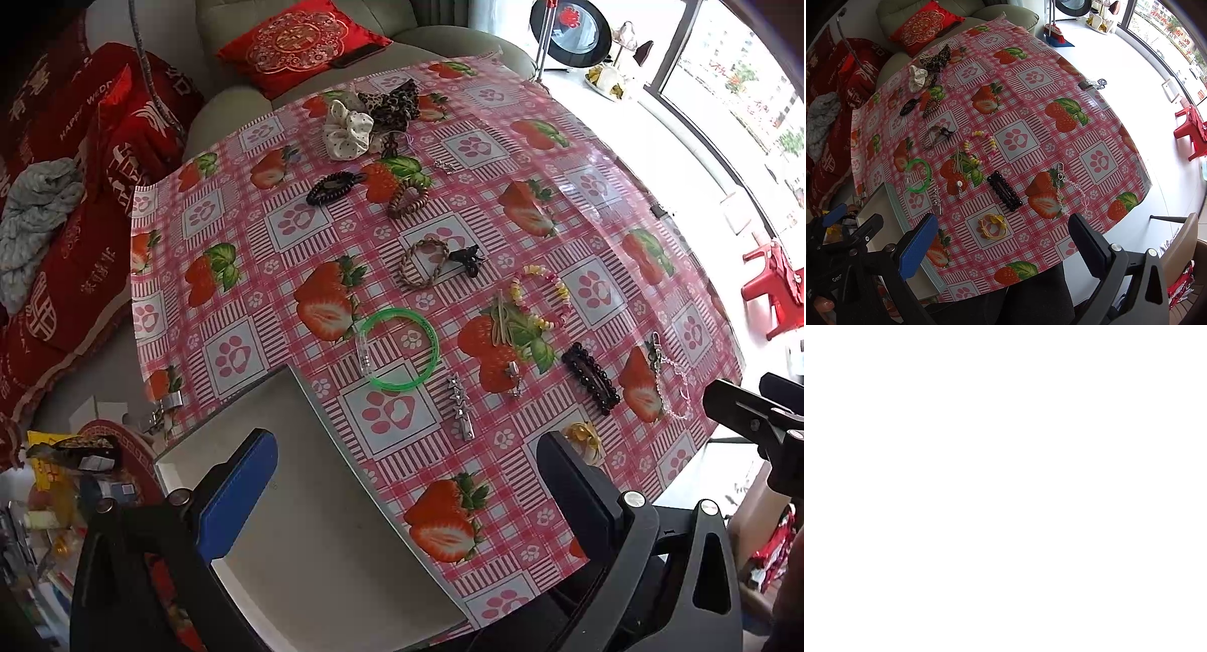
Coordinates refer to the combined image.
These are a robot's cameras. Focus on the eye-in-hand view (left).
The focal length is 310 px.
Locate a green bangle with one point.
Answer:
[399,348]

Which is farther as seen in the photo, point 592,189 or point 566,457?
point 592,189

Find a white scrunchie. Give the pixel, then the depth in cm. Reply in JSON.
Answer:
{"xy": [347, 128], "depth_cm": 32.5}

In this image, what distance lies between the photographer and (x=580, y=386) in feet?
0.89

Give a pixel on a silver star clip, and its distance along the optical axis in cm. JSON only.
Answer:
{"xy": [461, 407], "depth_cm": 26.8}

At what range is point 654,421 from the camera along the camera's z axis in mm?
252

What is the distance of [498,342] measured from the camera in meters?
0.28

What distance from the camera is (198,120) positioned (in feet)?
1.71

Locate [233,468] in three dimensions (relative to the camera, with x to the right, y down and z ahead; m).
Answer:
(-0.054, 0.040, 0.081)

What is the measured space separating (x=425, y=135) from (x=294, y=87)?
579 millimetres

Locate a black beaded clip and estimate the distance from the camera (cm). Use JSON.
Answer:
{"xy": [591, 371], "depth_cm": 26.8}

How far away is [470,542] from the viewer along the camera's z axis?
0.24 metres

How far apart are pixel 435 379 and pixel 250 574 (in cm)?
29.1

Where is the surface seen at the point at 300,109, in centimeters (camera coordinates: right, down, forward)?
(-18.2, -40.5, 40.3)

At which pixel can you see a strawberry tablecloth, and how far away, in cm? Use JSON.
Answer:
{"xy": [577, 199], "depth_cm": 32.5}

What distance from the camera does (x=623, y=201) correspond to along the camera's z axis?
32.8cm

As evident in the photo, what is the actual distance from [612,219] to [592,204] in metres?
0.03

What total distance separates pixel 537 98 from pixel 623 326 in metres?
0.44

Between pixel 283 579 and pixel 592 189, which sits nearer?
pixel 283 579

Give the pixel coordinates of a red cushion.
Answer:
[296,42]

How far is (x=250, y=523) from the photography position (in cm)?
24.4

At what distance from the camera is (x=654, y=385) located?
0.26 metres

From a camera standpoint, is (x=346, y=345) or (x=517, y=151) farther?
(x=517, y=151)
